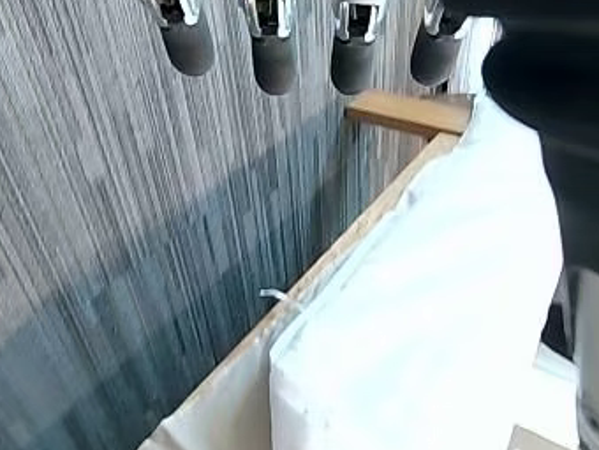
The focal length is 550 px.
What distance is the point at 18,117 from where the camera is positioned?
750 millimetres

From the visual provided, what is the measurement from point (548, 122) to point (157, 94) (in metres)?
0.90

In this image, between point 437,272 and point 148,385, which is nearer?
point 437,272

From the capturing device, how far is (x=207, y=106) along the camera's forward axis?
100.4 centimetres

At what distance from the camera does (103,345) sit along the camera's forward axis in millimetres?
991

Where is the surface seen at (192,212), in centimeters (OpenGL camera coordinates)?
(-19.8, 2.4, -106.1)

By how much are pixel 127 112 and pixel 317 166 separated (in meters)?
0.58

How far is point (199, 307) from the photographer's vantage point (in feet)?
3.85

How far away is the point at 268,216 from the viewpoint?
1.27 m

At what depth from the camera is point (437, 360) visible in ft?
2.47

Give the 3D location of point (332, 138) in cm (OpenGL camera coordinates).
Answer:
(8.4, 21.9, -138.1)

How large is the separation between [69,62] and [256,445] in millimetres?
561

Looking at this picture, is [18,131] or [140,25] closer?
[18,131]

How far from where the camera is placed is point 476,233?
0.94 m

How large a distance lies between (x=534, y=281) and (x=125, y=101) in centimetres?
72.3

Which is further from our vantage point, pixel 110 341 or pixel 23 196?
pixel 110 341

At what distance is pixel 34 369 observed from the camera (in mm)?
896

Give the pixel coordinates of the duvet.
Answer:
(395, 369)
